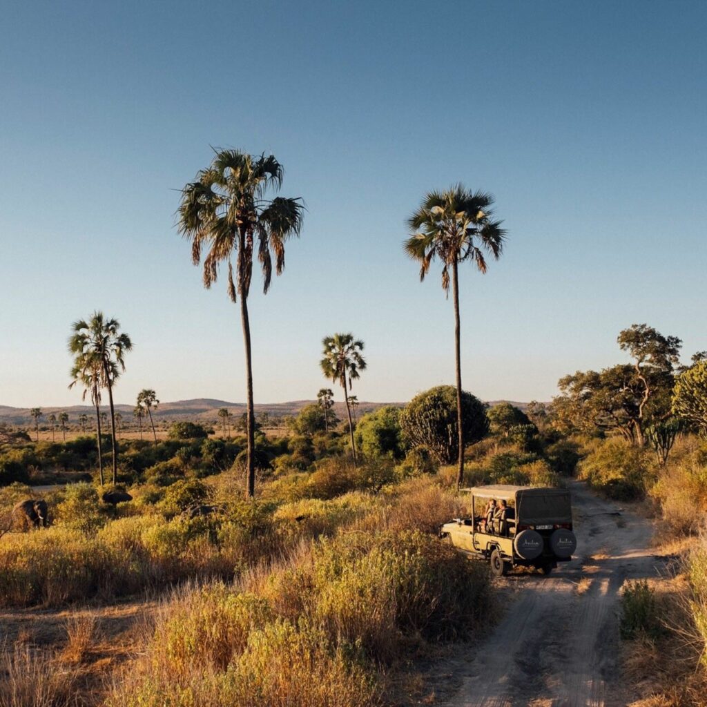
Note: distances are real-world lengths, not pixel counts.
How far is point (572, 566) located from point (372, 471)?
13273 millimetres

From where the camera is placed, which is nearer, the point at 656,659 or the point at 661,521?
the point at 656,659

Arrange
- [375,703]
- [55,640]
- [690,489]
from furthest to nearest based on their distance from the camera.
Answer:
[690,489] > [55,640] > [375,703]

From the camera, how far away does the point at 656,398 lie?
39.4 m

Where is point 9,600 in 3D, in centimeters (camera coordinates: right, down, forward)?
(-646, 464, 1099)

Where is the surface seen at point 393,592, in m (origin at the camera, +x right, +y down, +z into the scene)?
(0.56, 3.29, 8.05)

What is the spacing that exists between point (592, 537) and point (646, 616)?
9678mm

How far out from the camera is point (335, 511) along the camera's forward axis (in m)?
17.7

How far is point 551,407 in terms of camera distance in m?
45.3

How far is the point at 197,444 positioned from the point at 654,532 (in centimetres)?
4864

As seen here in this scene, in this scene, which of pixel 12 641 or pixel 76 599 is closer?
pixel 12 641

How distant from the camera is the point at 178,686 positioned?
4.90m

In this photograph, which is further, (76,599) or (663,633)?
(76,599)

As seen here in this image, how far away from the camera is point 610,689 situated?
681 centimetres

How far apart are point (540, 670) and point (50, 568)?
367 inches

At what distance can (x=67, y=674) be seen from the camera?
6.64 meters

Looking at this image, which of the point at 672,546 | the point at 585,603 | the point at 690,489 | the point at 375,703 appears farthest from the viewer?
the point at 690,489

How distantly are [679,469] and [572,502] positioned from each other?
17.2 feet

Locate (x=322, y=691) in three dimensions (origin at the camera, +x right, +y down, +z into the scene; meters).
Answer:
(-0.27, 2.90, 5.02)

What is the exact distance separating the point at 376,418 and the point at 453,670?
130 ft

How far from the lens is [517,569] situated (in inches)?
531

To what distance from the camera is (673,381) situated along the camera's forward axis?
39.8m

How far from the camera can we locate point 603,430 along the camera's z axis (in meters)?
47.9
